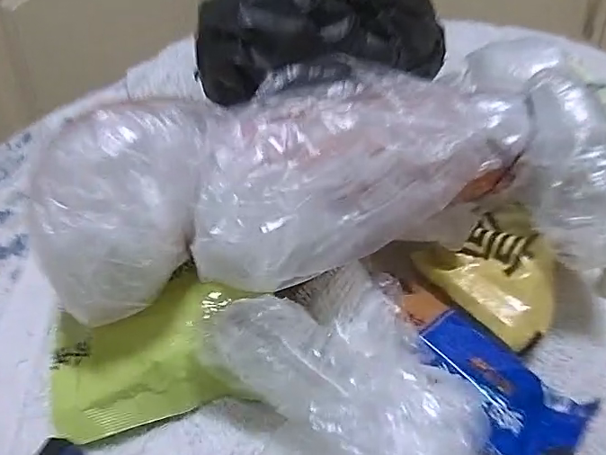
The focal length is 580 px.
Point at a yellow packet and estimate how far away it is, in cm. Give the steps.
Location: (495, 278)
Opposite edges: (469, 237), (532, 340)
Apparent size = sqrt((532 - 469)**2 + (340 - 237)**2) = 121 px
Physical size ~ 4.1 cm
Distance from the camera = focal length * physical size / apparent size = 580 * 4.1 / 121 = 19.7 cm
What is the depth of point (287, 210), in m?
0.155
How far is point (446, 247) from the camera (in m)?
0.193
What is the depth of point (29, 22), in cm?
62.0
